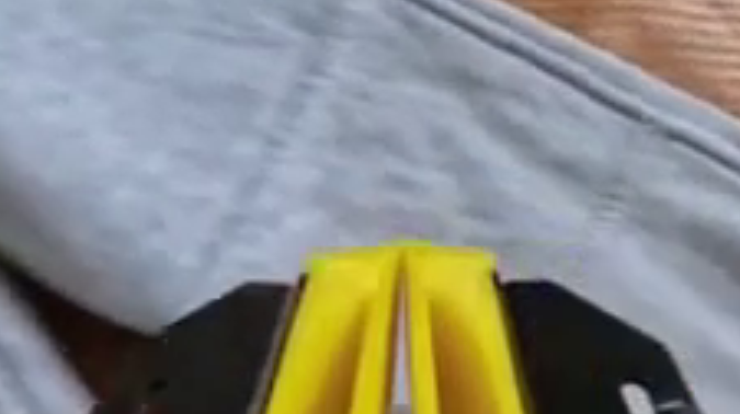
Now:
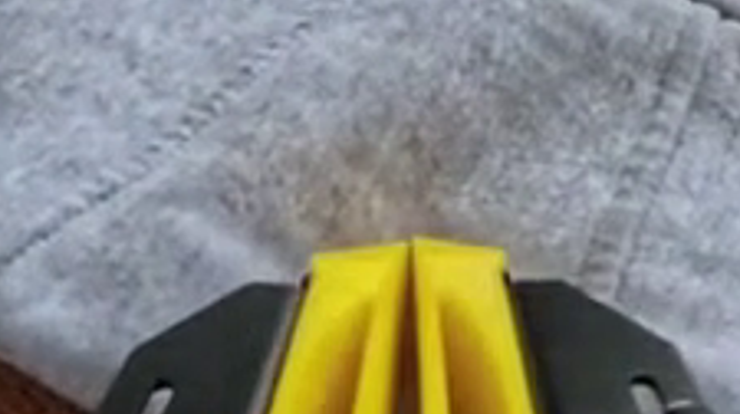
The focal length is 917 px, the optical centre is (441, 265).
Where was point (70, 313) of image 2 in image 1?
out of view
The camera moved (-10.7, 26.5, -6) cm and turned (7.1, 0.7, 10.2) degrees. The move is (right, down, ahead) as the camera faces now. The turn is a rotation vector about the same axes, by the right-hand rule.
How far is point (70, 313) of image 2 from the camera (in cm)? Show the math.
Match in image 1: out of view, so can't triangulate
Depth by eye ≈ 22.3 cm
